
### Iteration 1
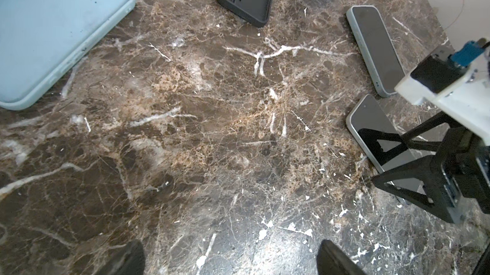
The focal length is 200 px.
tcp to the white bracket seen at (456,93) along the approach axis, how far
0.117 m

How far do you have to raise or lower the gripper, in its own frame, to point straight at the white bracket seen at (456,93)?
up: 0.041 m


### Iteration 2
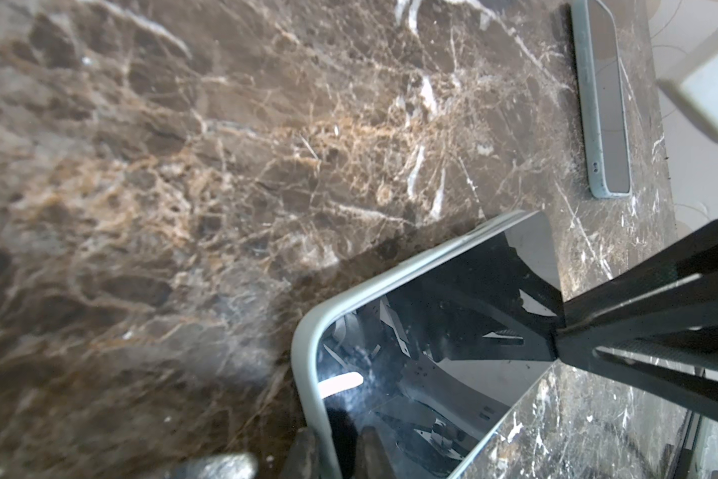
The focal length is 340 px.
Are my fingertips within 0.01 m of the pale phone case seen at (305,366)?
no


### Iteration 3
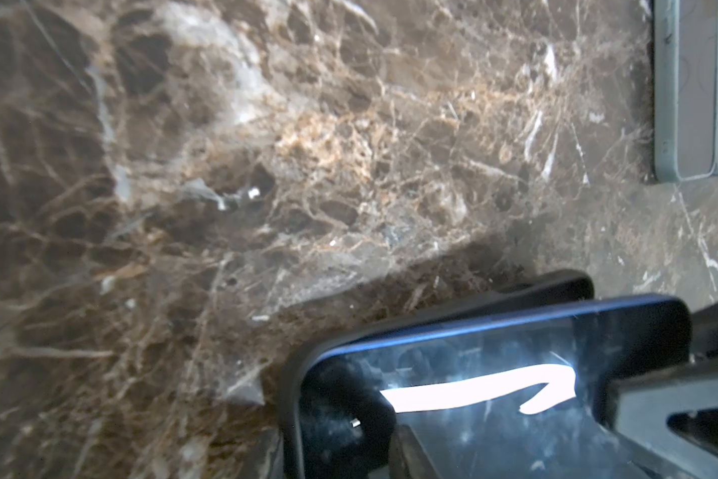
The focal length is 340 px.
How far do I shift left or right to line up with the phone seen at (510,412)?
right: 0.057 m

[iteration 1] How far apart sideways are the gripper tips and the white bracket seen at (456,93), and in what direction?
right: 0.210 m

